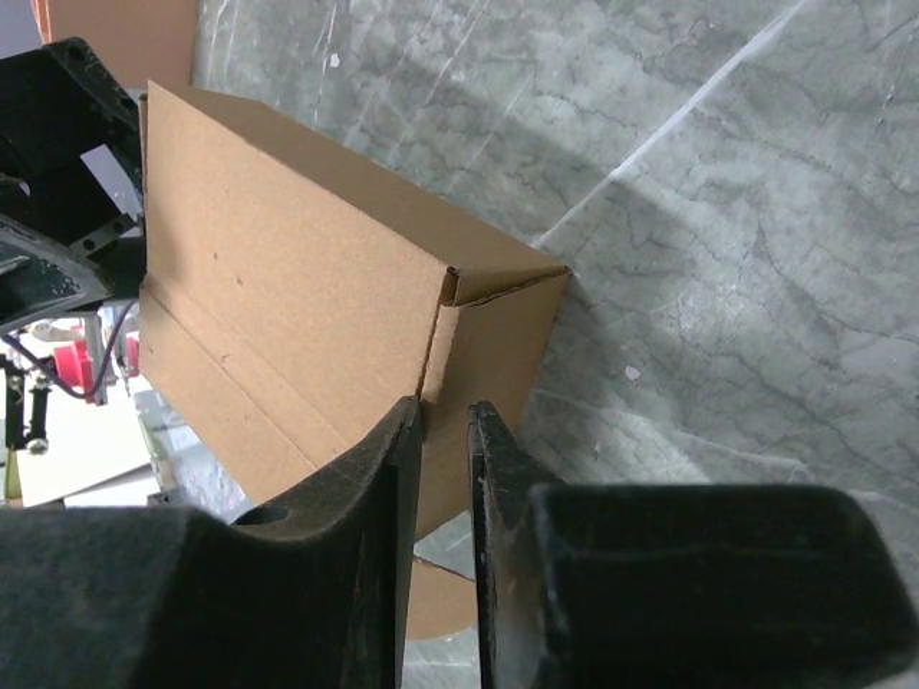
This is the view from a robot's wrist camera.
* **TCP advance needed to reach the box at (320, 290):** 36 mm
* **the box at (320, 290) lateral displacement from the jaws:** 41 mm left
